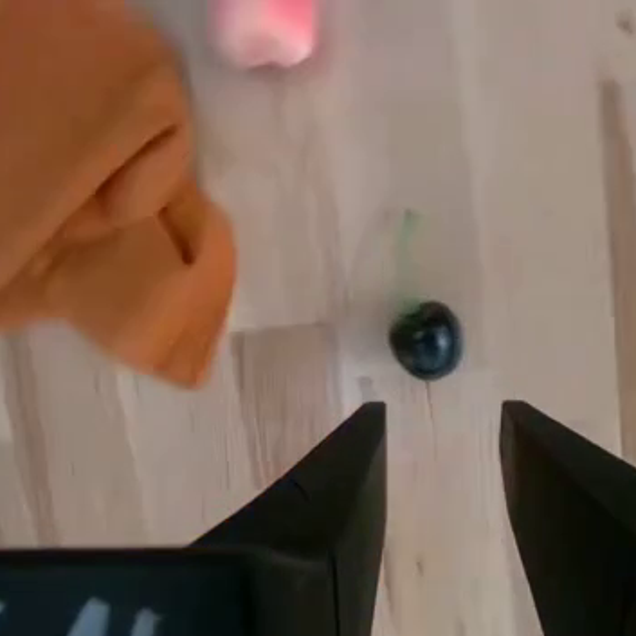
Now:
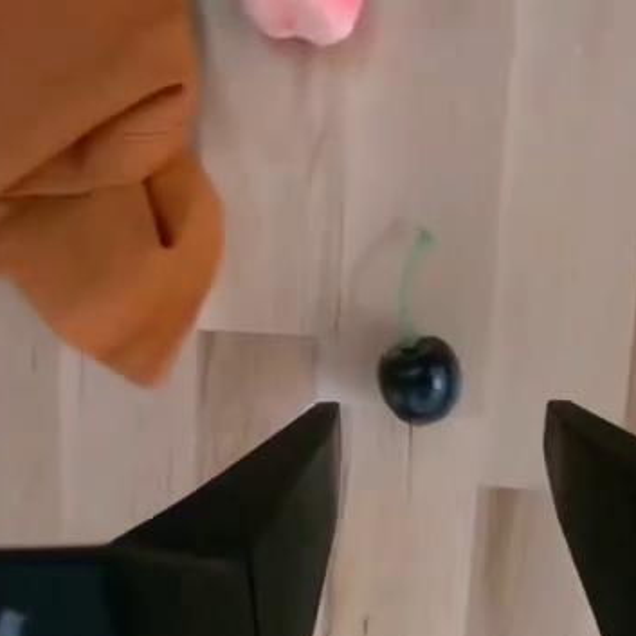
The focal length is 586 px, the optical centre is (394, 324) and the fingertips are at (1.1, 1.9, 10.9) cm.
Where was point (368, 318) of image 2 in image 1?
[373, 295]
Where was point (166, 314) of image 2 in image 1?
[199, 323]
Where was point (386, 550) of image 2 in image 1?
[426, 497]
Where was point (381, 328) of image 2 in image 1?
[385, 302]
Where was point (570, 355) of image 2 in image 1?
[556, 300]
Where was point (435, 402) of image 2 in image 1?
[443, 359]
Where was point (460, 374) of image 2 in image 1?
[461, 331]
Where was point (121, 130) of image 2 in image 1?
[134, 173]
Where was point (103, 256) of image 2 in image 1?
[137, 282]
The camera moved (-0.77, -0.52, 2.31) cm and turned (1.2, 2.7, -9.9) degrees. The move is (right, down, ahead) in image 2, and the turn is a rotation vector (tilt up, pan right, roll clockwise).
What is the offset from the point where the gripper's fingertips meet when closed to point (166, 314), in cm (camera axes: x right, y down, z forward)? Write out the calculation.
Match in image 1: (199, 323)
Lens distortion: small
With the camera's turn undone = (199, 323) rotated by (-1.2, -2.7, 9.9) degrees = (170, 299)
Shift in y = 299 − 314 = -15 px
Pixels from centre = 299 − 324 = -25 px
Depth = (focal length × move down − pixels from centre × move ahead) / shift = (586 × (-0.52) − (-25) × 2.31) / (-15) = (-304.72 − (-57.75)) / (-15) = -246.97 / (-15) = 16.5 cm
Right of the camera = (x − centre x) × depth / focal length = (166 − 394) × 16.5 / 586 = -6.4 cm
Down from the camera = (y − centre y) × depth / focal length = (314 − 324) × 16.5 / 586 = -0.3 cm
From the fingertips = (right, down, depth) − fingertips = (-6.4, -0.3, 16.5) − (1.1, 1.9, 10.9) = (-7.5, -2.2, 5.6) cm
Between the fingers? no
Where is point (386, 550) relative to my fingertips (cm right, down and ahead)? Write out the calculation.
Match in image 1: (426, 497)
Lens distortion: small
With the camera's turn undone = (426, 497) rotated by (-1.2, -2.7, 9.9) degrees = (367, 511)
Shift in y = 511 − 550 = -39 px
Pixels from centre = 511 − 324 = 187 px
Depth = (focal length × move down − pixels from centre × move ahead) / shift = (586 × (-0.52) − 187 × 2.31) / (-39) = (-304.72 − 431.97) / (-39) = -736.69 / (-39) = 18.9 cm
Right of the camera = (x − centre x) × depth / focal length = (386 − 394) × 18.9 / 586 = -0.3 cm
Down from the camera = (y − centre y) × depth / focal length = (550 − 324) × 18.9 / 586 = 7.3 cm
From the fingertips = (right, down, depth) − fingertips = (-0.3, 7.3, 18.9) − (1.1, 1.9, 10.9) = (-1.4, 5.4, 8.0) cm
Between the fingers? no
